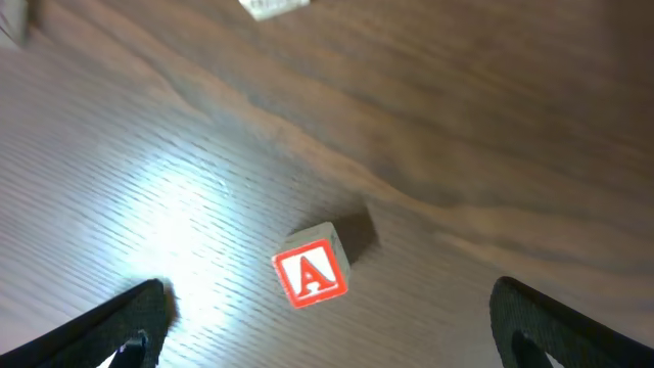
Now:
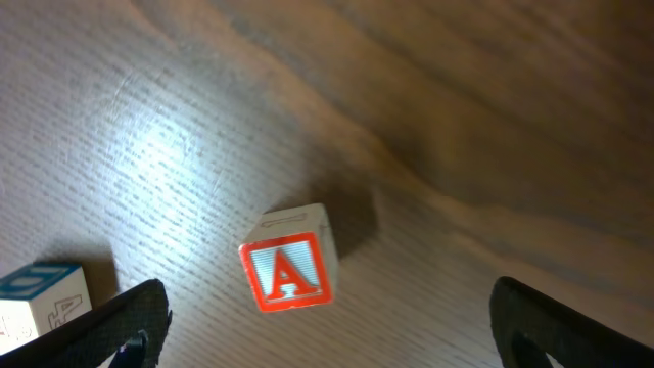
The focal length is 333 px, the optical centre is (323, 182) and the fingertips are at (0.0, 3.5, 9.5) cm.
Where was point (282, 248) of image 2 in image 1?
[304, 255]
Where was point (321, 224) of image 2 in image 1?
[332, 235]
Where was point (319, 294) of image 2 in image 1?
[336, 287]
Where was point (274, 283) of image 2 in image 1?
[301, 283]
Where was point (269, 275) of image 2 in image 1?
[297, 278]
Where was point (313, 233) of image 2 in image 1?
[326, 240]
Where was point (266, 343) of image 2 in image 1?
[301, 345]
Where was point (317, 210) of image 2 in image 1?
[327, 225]
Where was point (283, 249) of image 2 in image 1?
[305, 256]
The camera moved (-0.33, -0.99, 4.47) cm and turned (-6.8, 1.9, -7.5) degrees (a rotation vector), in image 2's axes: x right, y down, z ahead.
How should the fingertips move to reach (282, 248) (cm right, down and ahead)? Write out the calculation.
Match in image 1: (304, 255)
Lens distortion: small
Corrected for the turn = (304, 255) rotated by (6.8, -1.9, 7.5) degrees = (287, 211)
Parallax in y = 211 − 248 = -37 px
Pixels from centre = 211 − 182 = 29 px
Depth = (focal length × move down − pixels from centre × move ahead) ÷ parallax = (333 × (-0.99) − 29 × 4.47) ÷ (-37) = (-329.67 − 129.63) ÷ (-37) = -459.3 ÷ (-37) = 12.4 cm
Right of the camera = (x − centre x) × depth ÷ focal length = (282 − 323) × 12.4 ÷ 333 = -1.5 cm
Down from the camera = (y − centre y) × depth ÷ focal length = (248 − 182) × 12.4 ÷ 333 = 2.5 cm
From the fingertips = (right, down, depth) − fingertips = (-1.5, 2.5, 12.4) − (0.0, 3.5, 9.5) = (-1.5, -1.0, 2.9) cm
If I closed now, would that point be between the fingertips? no
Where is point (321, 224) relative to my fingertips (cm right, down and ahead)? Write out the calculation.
Match in image 1: (332, 235)
Lens distortion: small
Corrected for the turn = (332, 235) rotated by (6.8, -1.9, 7.5) degrees = (317, 195)
Parallax in y = 195 − 224 = -29 px
Pixels from centre = 195 − 182 = 13 px
Depth = (focal length × move down − pixels from centre × move ahead) ÷ parallax = (333 × (-0.99) − 13 × 4.47) ÷ (-29) = (-329.67 − 58.11) ÷ (-29) = -387.78 ÷ (-29) = 13.4 cm
Right of the camera = (x − centre x) × depth ÷ focal length = (321 − 323) × 13.4 ÷ 333 = -0.1 cm
Down from the camera = (y − centre y) × depth ÷ focal length = (224 − 182) × 13.4 ÷ 333 = 1.7 cm
From the fingertips = (right, down, depth) − fingertips = (-0.1, 1.7, 13.4) − (0.0, 3.5, 9.5) = (-0.1, -1.8, 3.9) cm
If I closed now, would that point be between the fingertips? no
